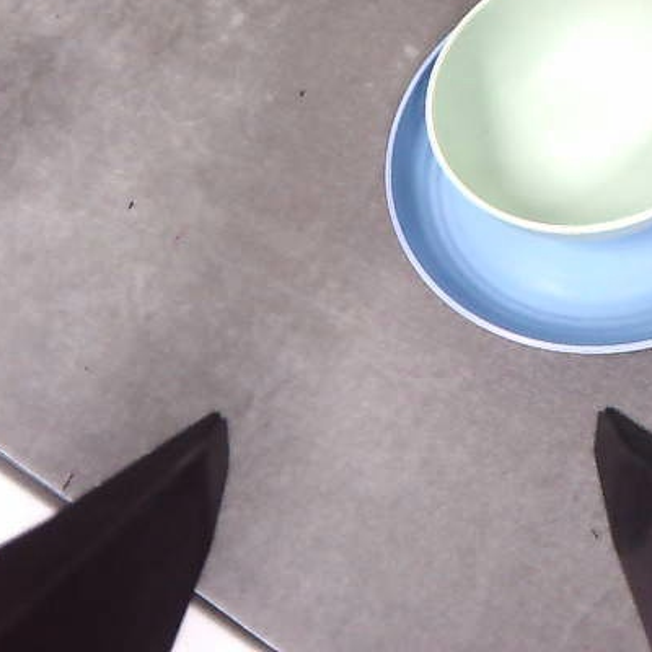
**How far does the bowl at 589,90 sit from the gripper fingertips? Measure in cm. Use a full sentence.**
Measured at the fingertips, my distance to the bowl at 589,90 is 30 cm.

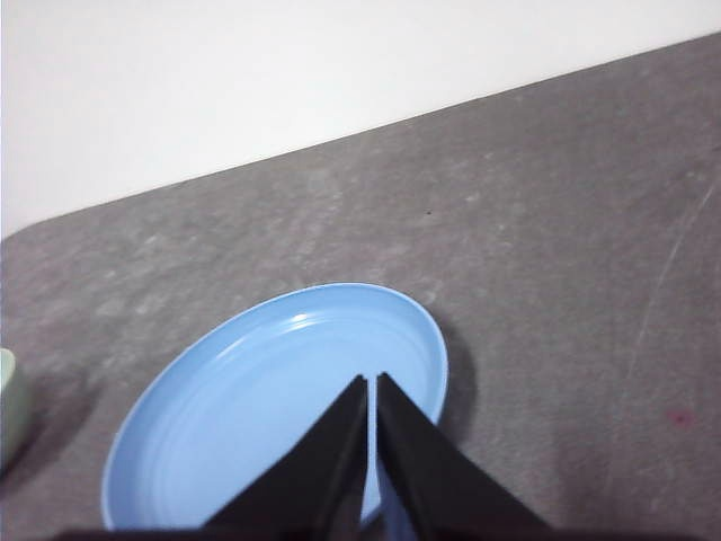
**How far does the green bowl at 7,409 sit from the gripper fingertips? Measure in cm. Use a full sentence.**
Measured at the fingertips, my distance to the green bowl at 7,409 is 33 cm.

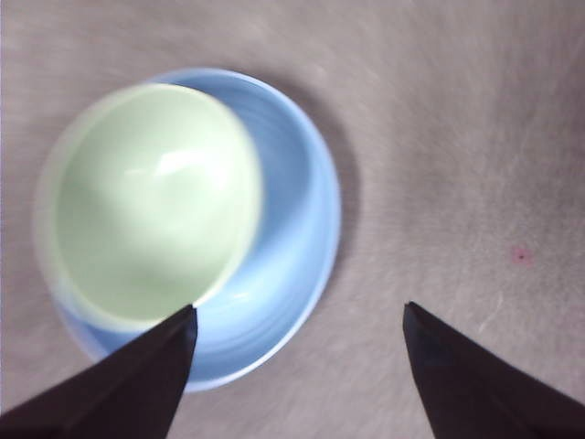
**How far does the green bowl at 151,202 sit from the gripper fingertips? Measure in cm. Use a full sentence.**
Measured at the fingertips, my distance to the green bowl at 151,202 is 21 cm.

